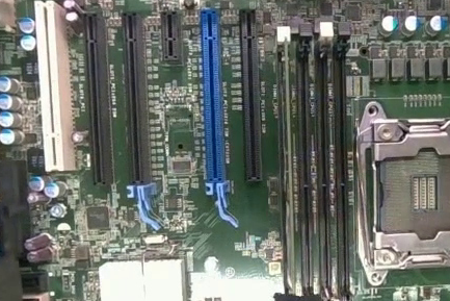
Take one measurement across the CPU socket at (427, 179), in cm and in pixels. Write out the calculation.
Physical size ≈ 8.3 cm
Opposite edges: (426, 120), (429, 267)
Size in the image = √((429 - 426)² + (267 - 120)²) = 147 px
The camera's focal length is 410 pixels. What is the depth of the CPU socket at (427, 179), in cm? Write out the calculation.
Distance = focal length · physical size / size in the image = 410 · 8.3 / 147 = 23.1 cm
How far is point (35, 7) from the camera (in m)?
0.204
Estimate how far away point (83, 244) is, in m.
0.228
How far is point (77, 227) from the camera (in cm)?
22.7
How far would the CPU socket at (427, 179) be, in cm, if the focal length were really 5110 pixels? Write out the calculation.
Distance = focal length · physical size / size in the image = 5110 · 8.3 / 147 = 288.5 cm
